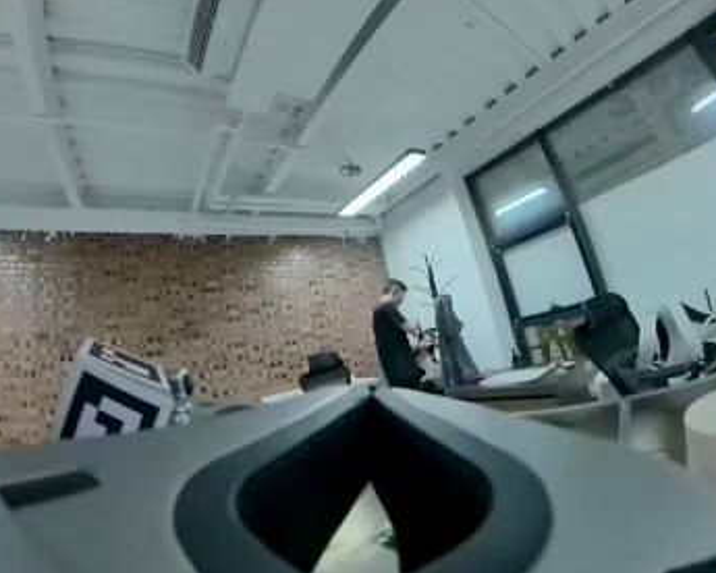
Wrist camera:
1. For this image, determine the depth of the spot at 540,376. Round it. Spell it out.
One hundred sixty-nine centimetres.
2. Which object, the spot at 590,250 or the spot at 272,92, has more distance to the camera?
The spot at 590,250.
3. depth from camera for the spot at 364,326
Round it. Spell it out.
Three hundred eighty-eight centimetres.
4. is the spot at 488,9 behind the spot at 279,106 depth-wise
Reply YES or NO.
NO.
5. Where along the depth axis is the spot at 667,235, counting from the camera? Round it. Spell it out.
One hundred eighty-seven centimetres.
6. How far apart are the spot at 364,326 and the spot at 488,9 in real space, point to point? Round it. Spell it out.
Three hundred forty-three centimetres.
